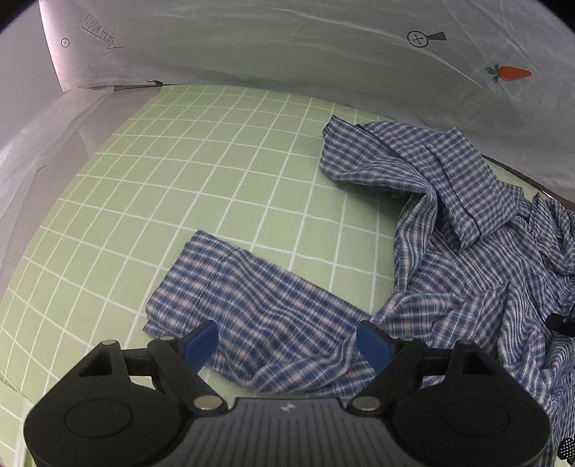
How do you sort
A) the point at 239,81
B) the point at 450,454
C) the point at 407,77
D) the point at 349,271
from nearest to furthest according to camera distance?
the point at 450,454 < the point at 349,271 < the point at 407,77 < the point at 239,81

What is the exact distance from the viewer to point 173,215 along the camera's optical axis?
0.260m

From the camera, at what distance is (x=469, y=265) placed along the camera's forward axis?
23.8cm

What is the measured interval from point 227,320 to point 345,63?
372 millimetres

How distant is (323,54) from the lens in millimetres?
302

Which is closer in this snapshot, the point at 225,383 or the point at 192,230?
the point at 225,383

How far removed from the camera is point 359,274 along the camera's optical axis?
0.239 metres

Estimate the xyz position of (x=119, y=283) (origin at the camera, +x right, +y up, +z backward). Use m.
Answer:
(-0.158, -0.027, -0.218)

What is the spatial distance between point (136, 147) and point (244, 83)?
22.1 centimetres

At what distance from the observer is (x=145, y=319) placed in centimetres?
20.5

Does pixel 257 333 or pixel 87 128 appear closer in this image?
pixel 257 333

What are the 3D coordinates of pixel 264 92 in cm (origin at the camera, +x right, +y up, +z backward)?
(-3.6, 28.3, -40.0)

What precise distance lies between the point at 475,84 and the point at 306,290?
0.379m

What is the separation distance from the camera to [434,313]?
211 millimetres

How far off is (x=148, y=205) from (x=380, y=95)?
36.8 cm

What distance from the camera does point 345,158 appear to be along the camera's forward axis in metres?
0.299

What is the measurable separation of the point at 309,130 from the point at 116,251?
29.0 cm

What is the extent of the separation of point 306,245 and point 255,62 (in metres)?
0.324

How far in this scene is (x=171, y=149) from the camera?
31.4cm

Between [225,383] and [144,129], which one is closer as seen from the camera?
[225,383]

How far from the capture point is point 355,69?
0.313 m

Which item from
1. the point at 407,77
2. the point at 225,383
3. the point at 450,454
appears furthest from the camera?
the point at 407,77

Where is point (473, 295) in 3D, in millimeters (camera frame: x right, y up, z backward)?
(192, -41, -222)
